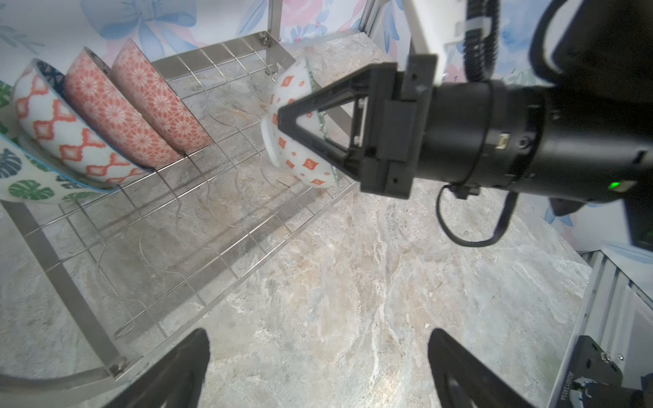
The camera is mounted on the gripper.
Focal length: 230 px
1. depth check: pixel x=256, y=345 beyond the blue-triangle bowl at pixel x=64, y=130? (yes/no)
yes
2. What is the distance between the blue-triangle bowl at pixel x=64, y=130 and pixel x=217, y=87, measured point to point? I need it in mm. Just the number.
256
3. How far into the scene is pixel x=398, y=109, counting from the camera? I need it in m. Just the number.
0.112
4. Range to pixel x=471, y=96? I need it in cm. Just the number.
12.7
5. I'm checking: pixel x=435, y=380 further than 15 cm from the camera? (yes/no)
no
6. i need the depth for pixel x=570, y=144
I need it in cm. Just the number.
11.3
